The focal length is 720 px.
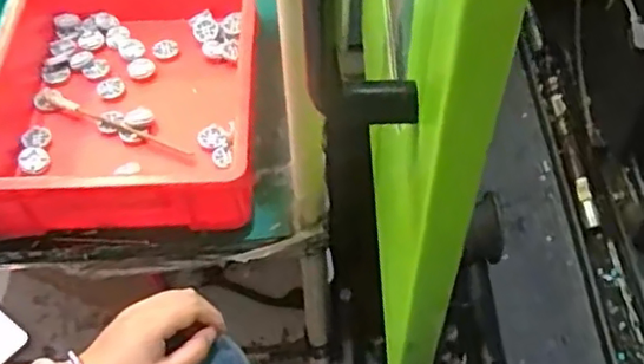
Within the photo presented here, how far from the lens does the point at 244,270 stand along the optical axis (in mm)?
1008

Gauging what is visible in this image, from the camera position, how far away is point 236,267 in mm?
1005

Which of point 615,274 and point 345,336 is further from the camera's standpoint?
point 345,336

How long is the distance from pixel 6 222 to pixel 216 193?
0.21 metres

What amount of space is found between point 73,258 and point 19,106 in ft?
0.69

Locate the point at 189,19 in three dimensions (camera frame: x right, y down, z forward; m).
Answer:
(-0.163, -0.200, 0.902)

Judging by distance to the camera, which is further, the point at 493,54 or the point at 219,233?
the point at 219,233

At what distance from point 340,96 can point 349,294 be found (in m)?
1.16

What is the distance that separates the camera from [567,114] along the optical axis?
0.73m

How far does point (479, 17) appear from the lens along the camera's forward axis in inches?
10.36

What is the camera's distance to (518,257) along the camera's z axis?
64.9cm

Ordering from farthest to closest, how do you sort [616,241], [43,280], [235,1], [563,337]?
1. [43,280]
2. [235,1]
3. [616,241]
4. [563,337]

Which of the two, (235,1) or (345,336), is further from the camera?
(345,336)

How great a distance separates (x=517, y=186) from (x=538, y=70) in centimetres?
15.9

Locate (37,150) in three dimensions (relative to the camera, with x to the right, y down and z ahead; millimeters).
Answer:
(-307, -34, 788)

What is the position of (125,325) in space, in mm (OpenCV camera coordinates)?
(-157, 115, 579)

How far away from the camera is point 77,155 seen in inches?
31.37

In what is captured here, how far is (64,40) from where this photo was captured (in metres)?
0.91

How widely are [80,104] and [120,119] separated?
0.06 meters

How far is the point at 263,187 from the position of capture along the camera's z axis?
74.8 cm

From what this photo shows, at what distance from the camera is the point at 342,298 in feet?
4.93

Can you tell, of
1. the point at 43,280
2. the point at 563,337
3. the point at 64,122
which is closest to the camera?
the point at 563,337

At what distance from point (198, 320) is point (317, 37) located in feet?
1.03
